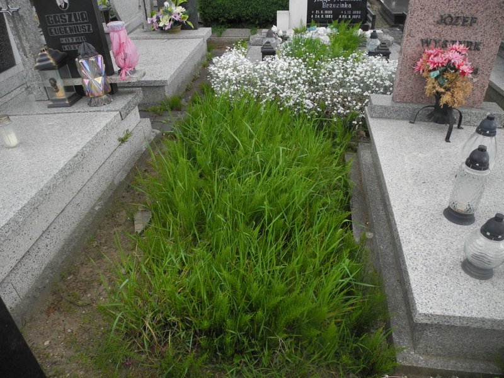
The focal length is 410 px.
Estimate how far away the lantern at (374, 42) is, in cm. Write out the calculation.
Edge pixels: (377, 33), (368, 54)
Real span ≈ 22.8 cm
Span in the image = √((377 - 368)² + (54 - 33)²) = 23 px
Depth = focal length × real span / span in the image = 410 × 22.8 / 23 = 406.4 cm
